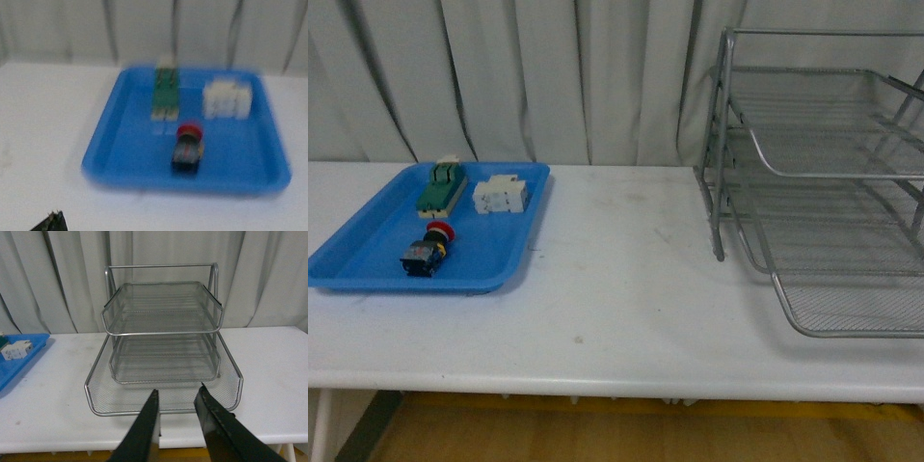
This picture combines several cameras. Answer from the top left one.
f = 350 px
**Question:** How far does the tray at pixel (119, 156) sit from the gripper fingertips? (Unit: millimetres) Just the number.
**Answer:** 403

